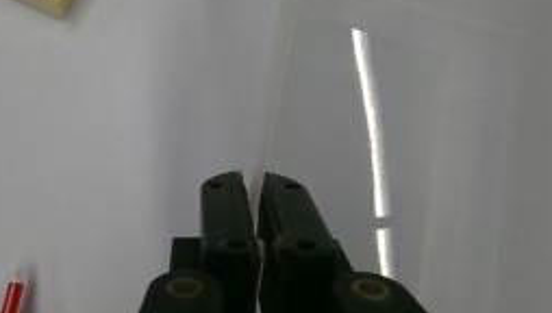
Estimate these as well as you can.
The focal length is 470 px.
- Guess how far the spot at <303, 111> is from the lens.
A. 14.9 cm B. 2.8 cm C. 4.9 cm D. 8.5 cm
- A.
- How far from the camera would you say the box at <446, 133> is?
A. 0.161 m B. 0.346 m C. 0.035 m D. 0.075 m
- A.
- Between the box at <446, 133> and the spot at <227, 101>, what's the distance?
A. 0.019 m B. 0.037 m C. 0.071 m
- C.
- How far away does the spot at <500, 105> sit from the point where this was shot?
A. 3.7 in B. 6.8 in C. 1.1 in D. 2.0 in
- B.
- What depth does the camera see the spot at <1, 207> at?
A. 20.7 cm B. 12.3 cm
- B.
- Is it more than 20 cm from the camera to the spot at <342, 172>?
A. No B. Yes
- A.
